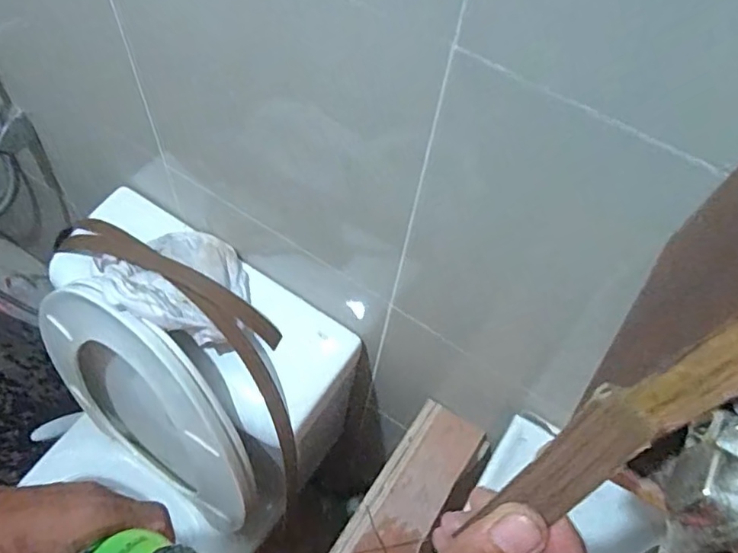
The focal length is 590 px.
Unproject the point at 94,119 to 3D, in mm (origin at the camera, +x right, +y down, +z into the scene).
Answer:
(-432, -246, 916)

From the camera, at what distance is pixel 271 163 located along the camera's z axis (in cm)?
74.0

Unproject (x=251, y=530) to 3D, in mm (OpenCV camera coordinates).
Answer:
(-180, 387, 877)

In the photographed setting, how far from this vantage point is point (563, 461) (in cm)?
21.8

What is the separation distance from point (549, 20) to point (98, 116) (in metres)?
0.680

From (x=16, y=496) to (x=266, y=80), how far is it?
50.0 cm

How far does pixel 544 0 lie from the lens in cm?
57.3

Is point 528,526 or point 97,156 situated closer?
point 528,526

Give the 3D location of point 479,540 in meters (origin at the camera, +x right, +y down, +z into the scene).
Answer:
(0.042, 0.101, 0.226)

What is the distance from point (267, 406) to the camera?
640 mm

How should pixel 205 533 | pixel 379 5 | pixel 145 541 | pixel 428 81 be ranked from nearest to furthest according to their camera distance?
pixel 145 541
pixel 379 5
pixel 428 81
pixel 205 533

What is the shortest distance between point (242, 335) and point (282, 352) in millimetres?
50

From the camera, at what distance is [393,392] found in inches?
32.13

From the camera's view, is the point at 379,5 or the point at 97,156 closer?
the point at 379,5

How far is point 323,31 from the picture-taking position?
640 mm

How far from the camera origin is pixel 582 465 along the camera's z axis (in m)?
0.215

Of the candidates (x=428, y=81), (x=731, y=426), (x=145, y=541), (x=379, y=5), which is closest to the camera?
(x=731, y=426)

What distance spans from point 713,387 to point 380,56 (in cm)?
55.9

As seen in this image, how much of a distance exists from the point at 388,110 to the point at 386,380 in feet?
1.165

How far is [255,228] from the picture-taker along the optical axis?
2.449 ft

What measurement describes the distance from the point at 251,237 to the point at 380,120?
212 millimetres

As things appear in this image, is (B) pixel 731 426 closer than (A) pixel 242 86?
Yes

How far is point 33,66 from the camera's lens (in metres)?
0.855
